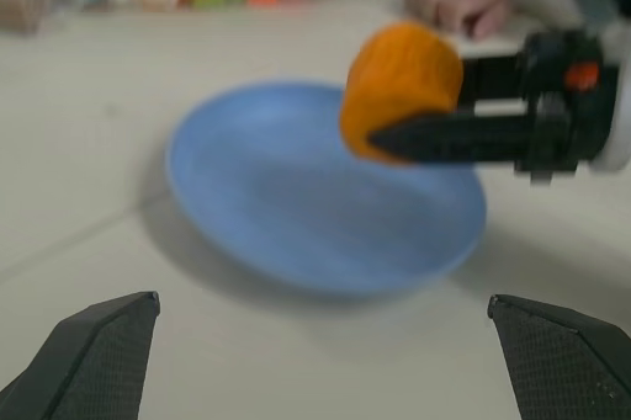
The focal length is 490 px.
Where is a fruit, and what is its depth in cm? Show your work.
Position in the image: (402, 79)
Opposite edges: (347, 145), (442, 38)
Apparent size = √((442 - 347)² + (145 - 38)²) = 143 px
True size ≈ 6.4 cm
Depth = focal length × true size / apparent size = 490 × 6.4 / 143 = 21.9 cm
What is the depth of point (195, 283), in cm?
25.2
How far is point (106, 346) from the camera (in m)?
0.076
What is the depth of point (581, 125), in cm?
19.2
